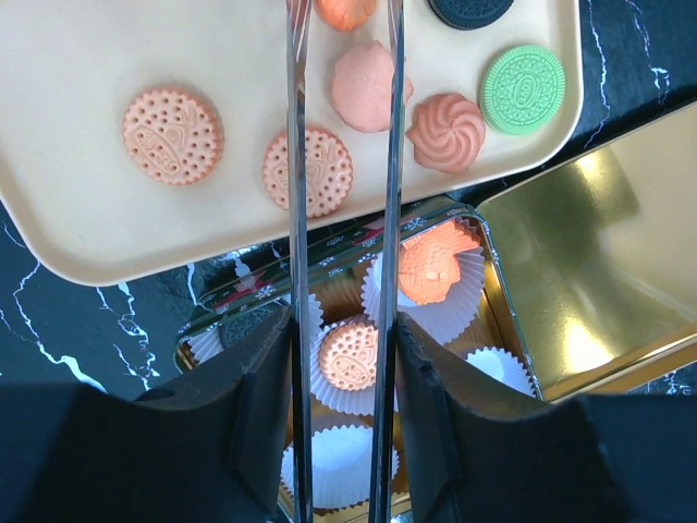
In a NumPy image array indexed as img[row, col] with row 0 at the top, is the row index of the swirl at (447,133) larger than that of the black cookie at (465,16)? yes
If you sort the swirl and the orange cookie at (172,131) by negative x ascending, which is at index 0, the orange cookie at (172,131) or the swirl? the swirl
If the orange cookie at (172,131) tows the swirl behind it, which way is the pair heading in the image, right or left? left
